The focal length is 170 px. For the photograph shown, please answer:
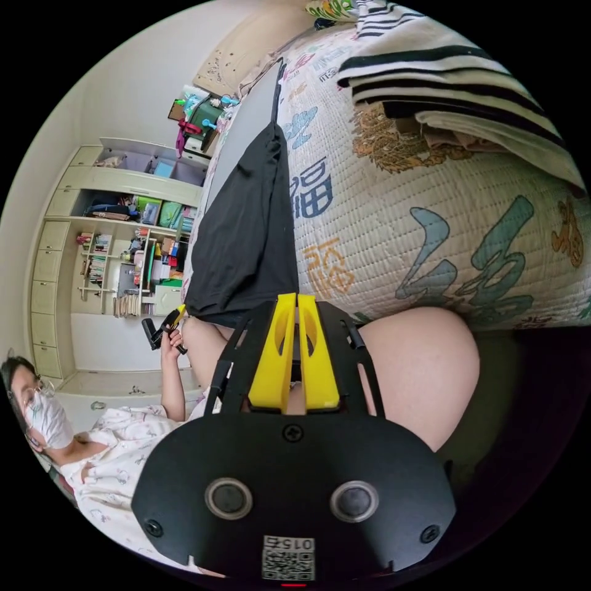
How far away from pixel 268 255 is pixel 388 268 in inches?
7.47

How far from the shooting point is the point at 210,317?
510 mm

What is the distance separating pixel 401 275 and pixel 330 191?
143 millimetres

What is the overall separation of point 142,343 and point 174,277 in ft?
4.171

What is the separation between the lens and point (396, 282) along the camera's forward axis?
0.598 ft

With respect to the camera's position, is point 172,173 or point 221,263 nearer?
point 221,263

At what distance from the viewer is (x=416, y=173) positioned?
0.124m

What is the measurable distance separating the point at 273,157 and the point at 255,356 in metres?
0.396

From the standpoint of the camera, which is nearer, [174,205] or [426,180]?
[426,180]

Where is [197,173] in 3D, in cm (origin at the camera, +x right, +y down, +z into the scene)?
(-182.4, -235.2, 245.0)

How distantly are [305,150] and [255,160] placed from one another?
0.561 ft

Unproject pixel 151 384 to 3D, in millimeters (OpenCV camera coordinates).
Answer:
(-2364, 1385, 2079)

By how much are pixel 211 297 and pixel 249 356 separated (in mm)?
456

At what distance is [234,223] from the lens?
1.259 feet

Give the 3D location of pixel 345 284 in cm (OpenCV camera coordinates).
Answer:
(6.6, -2.0, 22.2)

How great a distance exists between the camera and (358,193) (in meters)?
0.177

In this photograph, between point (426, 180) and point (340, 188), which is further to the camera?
point (340, 188)

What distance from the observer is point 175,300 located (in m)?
2.329

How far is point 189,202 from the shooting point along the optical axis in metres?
2.337

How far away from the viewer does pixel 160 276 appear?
2.322m

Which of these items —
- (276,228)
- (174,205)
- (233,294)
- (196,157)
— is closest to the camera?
(276,228)

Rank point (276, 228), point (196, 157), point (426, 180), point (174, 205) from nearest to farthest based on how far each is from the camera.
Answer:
1. point (426, 180)
2. point (276, 228)
3. point (196, 157)
4. point (174, 205)

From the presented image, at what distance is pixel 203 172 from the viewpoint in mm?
2493
